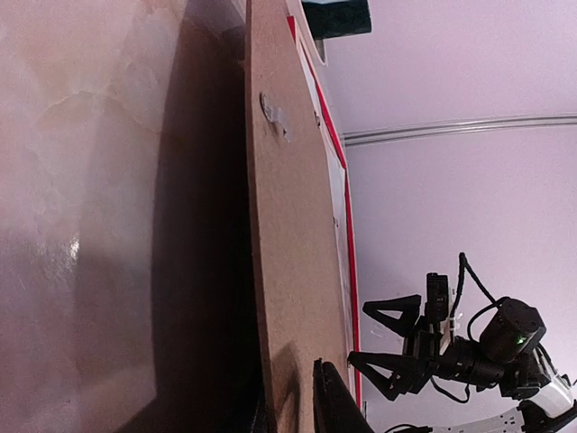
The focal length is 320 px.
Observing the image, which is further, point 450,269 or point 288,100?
point 450,269

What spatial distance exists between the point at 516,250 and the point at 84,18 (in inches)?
37.29

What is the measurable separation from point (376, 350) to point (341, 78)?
0.671m

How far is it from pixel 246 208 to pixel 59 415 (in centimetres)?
12.9

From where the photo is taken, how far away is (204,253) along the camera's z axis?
0.119 metres

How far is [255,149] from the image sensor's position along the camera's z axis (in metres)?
0.087

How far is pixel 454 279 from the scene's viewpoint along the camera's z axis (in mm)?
753

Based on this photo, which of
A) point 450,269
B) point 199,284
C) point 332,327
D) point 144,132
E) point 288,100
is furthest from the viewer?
point 450,269

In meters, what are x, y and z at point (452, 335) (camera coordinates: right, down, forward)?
(0.184, 0.133, 0.311)

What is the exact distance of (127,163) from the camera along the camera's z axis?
8.3cm

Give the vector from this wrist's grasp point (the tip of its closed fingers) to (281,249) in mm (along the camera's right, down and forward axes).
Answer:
(-4, -40, 7)

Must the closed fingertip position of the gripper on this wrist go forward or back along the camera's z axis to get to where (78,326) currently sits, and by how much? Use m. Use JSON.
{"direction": "back", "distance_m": 0.035}

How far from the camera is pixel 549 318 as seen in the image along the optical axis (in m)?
0.639

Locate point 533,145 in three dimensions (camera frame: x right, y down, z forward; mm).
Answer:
(735, -216, 747)

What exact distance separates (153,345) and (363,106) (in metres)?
0.773

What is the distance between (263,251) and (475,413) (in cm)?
92.7

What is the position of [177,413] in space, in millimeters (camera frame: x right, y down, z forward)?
(-37, 64, 86)

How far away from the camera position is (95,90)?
70mm

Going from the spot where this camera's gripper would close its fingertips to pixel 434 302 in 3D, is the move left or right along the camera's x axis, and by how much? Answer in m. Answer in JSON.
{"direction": "right", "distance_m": 0.156}

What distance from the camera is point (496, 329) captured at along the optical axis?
0.300m

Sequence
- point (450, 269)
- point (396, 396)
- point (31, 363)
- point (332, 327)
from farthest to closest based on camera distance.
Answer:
point (450, 269)
point (396, 396)
point (332, 327)
point (31, 363)

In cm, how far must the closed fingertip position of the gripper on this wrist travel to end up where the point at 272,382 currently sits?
2.6

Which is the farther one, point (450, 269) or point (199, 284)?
point (450, 269)

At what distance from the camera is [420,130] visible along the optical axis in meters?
0.847

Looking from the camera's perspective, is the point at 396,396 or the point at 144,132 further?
the point at 396,396

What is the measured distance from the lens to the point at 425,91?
0.680m

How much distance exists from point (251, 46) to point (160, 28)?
0.125 ft
